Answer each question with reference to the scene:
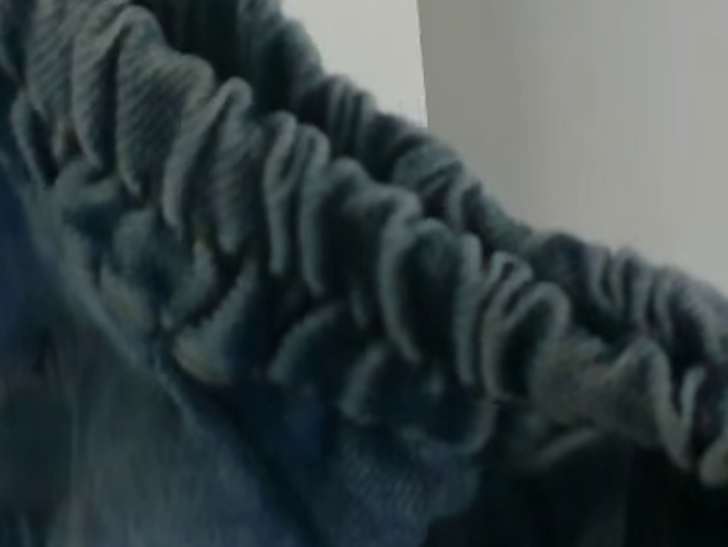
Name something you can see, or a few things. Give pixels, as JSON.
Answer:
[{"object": "waistband", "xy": [324, 214]}]

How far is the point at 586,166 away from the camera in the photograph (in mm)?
680

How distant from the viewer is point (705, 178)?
64.0 cm

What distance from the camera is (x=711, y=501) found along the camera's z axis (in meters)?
0.113

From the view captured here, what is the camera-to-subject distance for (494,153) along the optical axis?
0.711m

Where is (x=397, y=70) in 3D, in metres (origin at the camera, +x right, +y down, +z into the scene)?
(0.016, -0.099, 0.572)

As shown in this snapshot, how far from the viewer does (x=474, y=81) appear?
2.237 ft

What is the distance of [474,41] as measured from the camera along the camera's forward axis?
2.172 feet

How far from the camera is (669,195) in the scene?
2.172ft

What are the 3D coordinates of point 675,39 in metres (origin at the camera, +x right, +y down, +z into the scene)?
(0.153, -0.116, 0.591)

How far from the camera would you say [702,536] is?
10.7cm
